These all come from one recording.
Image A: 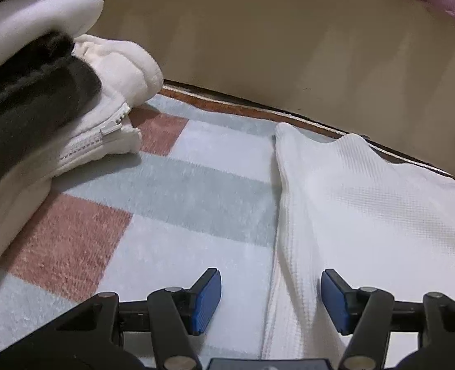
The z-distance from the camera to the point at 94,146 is 0.208 m.
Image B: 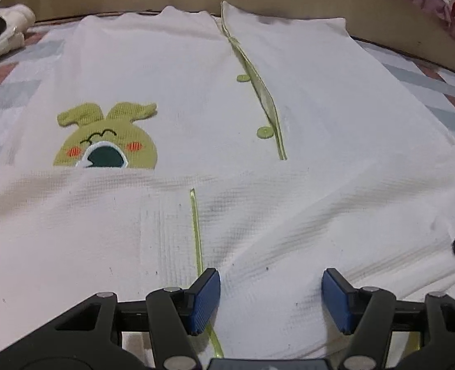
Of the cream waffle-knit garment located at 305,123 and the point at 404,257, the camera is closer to the point at 404,257.
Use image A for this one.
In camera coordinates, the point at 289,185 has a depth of 0.214 m.
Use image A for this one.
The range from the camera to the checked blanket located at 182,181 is 0.227 m.
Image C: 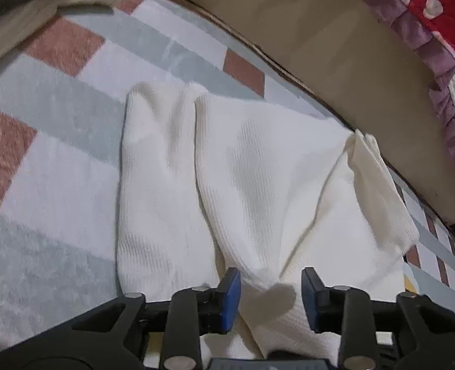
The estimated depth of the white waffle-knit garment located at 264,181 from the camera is 0.245 m.
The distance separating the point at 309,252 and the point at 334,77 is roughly 0.371 m.
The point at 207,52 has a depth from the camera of 0.372 m.
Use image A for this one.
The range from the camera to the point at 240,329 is 0.148 m.
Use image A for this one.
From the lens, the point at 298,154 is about 0.253 m away.
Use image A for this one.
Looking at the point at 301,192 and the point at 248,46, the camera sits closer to the point at 301,192.
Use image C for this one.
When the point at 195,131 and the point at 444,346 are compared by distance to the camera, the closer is the point at 444,346.
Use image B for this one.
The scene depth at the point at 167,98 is 0.317 m.
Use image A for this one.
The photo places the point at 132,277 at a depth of 0.161 m.
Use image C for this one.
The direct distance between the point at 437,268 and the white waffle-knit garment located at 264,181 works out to 0.595 m.
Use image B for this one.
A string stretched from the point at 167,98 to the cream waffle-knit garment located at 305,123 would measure 0.148 m.
